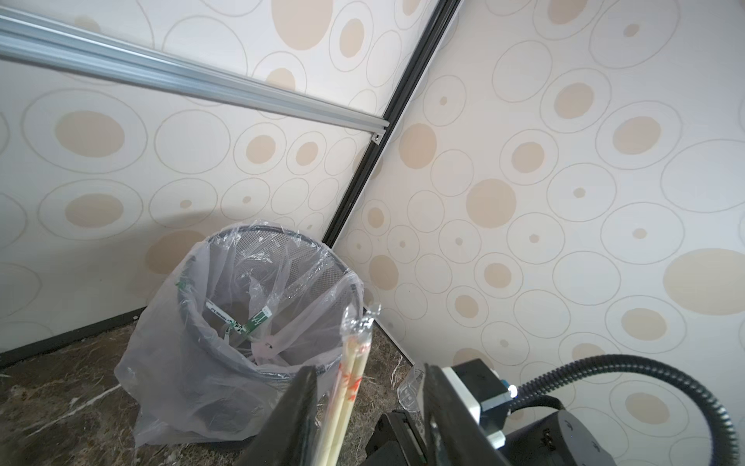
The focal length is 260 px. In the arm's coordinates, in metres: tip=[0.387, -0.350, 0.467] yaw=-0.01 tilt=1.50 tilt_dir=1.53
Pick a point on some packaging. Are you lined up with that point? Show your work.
Packaging: pixel (244, 314)
Going straight down, the gripper lands at: (328, 429)
Gap right in the picture ≈ -0.075 m
Gap up in the picture ≈ 0.252 m
Picture right, in the arm's axes = (cos(yaw), sin(yaw)) = (cos(-0.01), sin(-0.01)) = (1.000, -0.010)
Picture up, in the arm's axes = (-sin(yaw), cos(yaw)) = (0.010, 1.000)
Move = gap right × picture right + gap up × picture up = -0.075 × (1.000, -0.010) + 0.252 × (0.010, 1.000) = (-0.072, 0.253) m
Target = tip + move = (0.387, -0.350) + (-0.072, 0.253) = (0.315, -0.097) m
Distance to move = √((-0.072)² + 0.253²) = 0.263 m
Lined up (within 0.02 m)? 0.263 ≥ 0.02, so no
